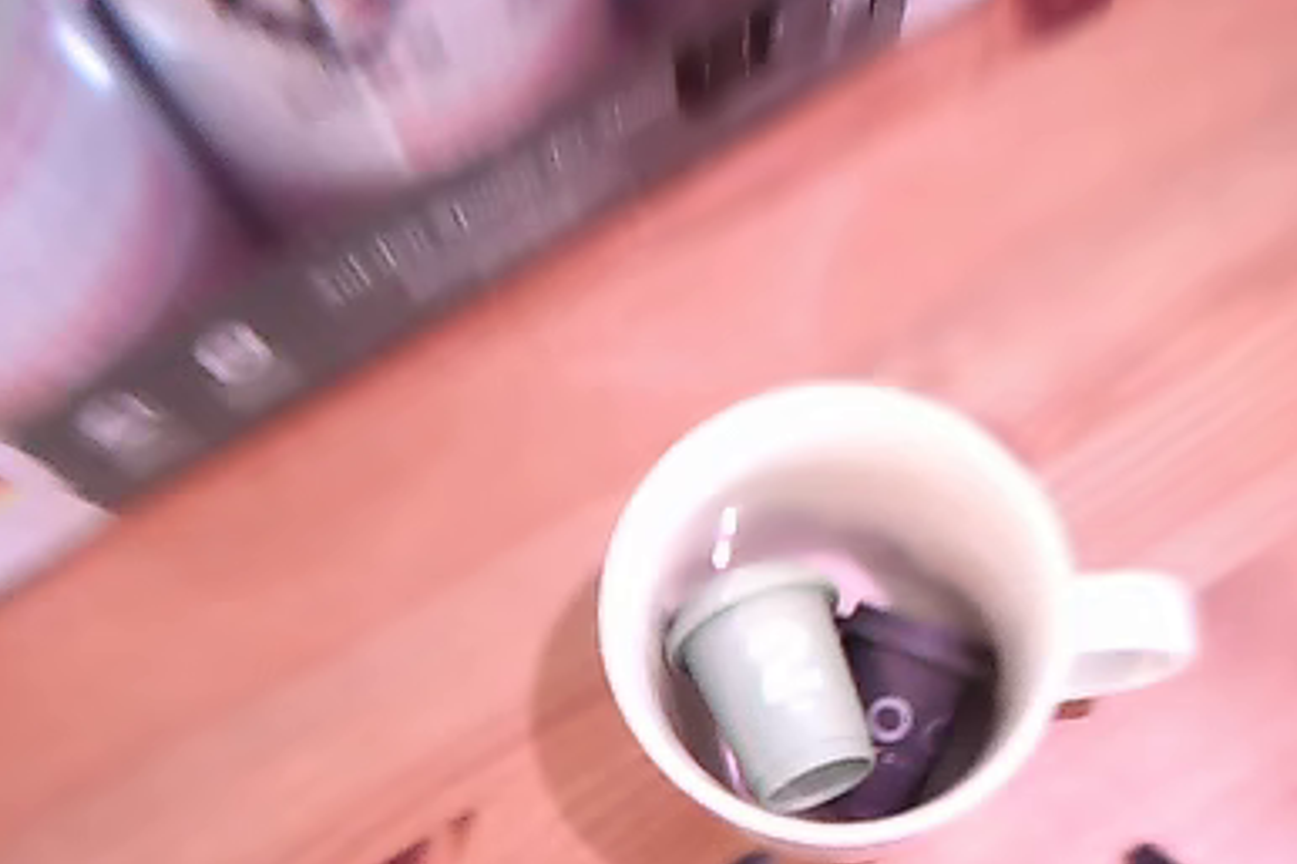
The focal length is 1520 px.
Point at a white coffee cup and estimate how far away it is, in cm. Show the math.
Location: (868, 462)
Endpoints: (654, 472), (1025, 760)
Size in pixels = √((1025 − 654)² + (760 − 472)²) = 470 px
Actual size ≈ 8.2 cm
Depth = focal length × actual size / size in pixels = 1520 × 8.2 / 470 = 26.5 cm
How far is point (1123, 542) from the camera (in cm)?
35.3
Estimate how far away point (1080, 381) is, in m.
0.364
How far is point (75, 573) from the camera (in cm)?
34.1
